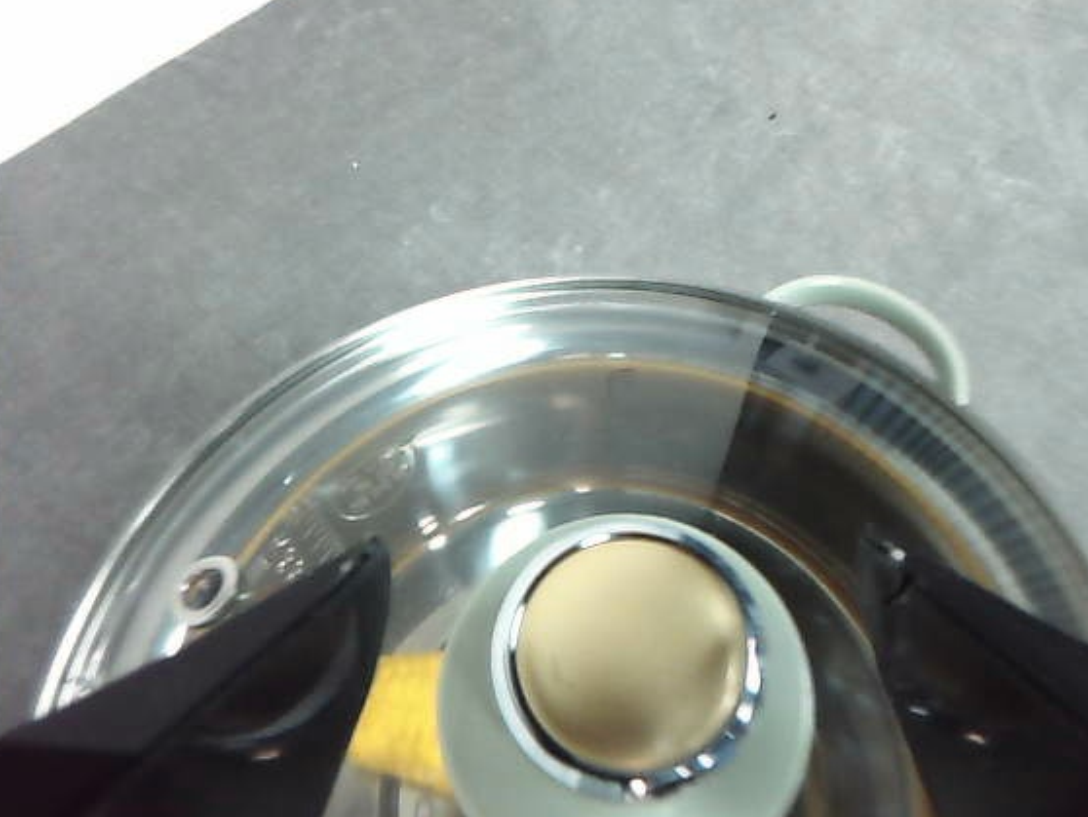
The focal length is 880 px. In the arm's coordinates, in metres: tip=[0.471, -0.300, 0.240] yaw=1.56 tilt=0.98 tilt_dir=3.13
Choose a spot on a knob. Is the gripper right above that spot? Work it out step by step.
Knob: at (630, 644)
Where the gripper would land: (625, 618)
Offset right in the picture ≈ 0.001 m
Offset up in the picture ≈ -0.004 m
Picture right, in the arm's axes = (cos(yaw), sin(yaw)) = (cos(1.56), sin(1.56)) = (0.011, 1.000)
Picture up, in the arm's axes = (-sin(yaw), cos(yaw)) = (-1.000, 0.011)
Move = offset right × picture right + offset up × picture up = 0.001 × (0.011, 1.000) + (-0.004) × (-1.000, 0.011) = (0.004, 0.001) m
Goal = tip + move = (0.471, -0.300) + (0.004, 0.001) = (0.475, -0.299) m
Distance to move = √(0.004² + 0.001²) = 0.004 m
Lined up (within 0.02 m)? 0.004 < 0.02, so yes
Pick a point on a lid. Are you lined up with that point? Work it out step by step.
Lid: at (572, 385)
Where the gripper would land: (625, 618)
Offset right in the picture ≈ -0.016 m
Offset up in the picture ≈ 0.097 m
Picture right, in the arm's axes = (cos(yaw), sin(yaw)) = (cos(1.56), sin(1.56)) = (0.011, 1.000)
Picture up, in the arm's axes = (-sin(yaw), cos(yaw)) = (-1.000, 0.011)
Move = offset right × picture right + offset up × picture up = -0.016 × (0.011, 1.000) + 0.097 × (-1.000, 0.011) = (-0.097, -0.015) m
Goal = tip + move = (0.471, -0.300) + (-0.097, -0.015) = (0.374, -0.315) m
Distance to move = √((-0.097)² + (-0.015)²) = 0.098 m
Lined up (within 0.02 m)? 0.098 ≥ 0.02, so no
